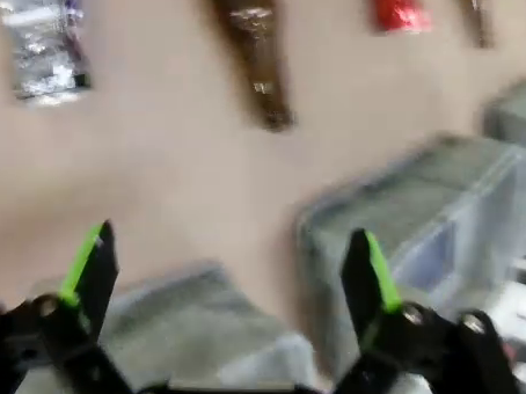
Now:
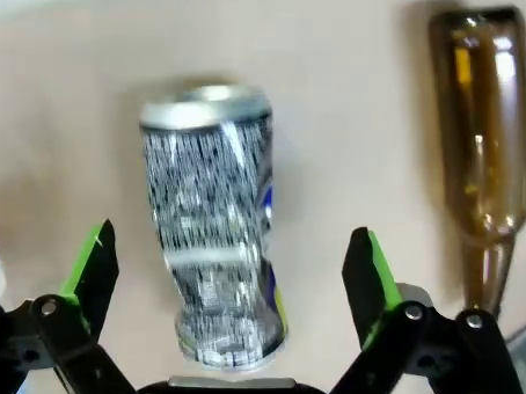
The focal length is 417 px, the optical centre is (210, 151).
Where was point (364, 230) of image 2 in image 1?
on the gripper
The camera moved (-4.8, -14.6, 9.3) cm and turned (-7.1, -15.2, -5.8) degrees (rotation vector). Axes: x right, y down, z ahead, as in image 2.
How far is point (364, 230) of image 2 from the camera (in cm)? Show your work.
In image 1: it moves with the camera, so can't triangulate
Depth by eye: about 13.5 cm
